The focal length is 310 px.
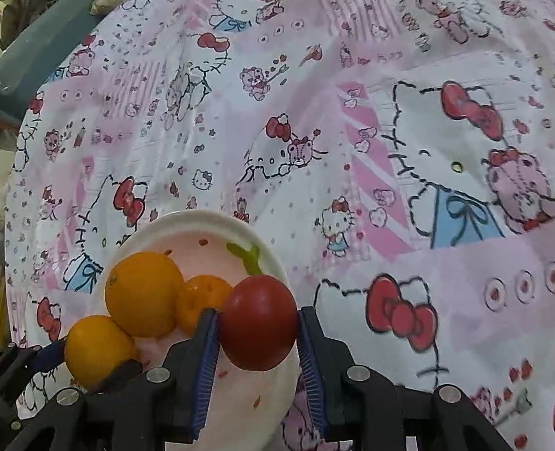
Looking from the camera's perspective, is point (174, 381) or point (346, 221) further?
point (346, 221)

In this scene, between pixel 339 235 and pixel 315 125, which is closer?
pixel 339 235

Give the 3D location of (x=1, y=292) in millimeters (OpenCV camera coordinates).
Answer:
(-1266, 292, 963)

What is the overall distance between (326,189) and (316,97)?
94mm

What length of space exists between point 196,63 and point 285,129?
0.148 meters

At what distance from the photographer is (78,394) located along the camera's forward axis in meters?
0.059

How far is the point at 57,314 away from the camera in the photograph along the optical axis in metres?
0.246

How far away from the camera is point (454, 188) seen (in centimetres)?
17.1

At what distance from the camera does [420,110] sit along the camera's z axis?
0.656ft

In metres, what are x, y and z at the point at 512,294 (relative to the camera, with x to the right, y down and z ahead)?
(0.135, 0.037, 0.135)

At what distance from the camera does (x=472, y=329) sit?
0.137 m

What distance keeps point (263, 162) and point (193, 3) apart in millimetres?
309

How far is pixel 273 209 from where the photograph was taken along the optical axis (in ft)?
0.726

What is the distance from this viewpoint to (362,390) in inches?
2.69

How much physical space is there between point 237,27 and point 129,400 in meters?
0.408

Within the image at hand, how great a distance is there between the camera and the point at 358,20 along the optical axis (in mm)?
256

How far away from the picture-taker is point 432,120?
7.61 inches

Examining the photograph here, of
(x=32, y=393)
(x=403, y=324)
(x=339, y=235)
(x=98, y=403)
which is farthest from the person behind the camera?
(x=32, y=393)

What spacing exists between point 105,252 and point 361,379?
275mm

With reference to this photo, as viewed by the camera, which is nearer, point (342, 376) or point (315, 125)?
point (342, 376)

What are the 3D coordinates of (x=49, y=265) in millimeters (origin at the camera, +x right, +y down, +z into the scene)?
(-248, 41, 267)

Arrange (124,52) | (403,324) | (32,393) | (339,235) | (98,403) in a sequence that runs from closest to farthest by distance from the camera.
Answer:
(98,403) → (403,324) → (339,235) → (32,393) → (124,52)

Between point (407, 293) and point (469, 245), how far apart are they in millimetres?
49
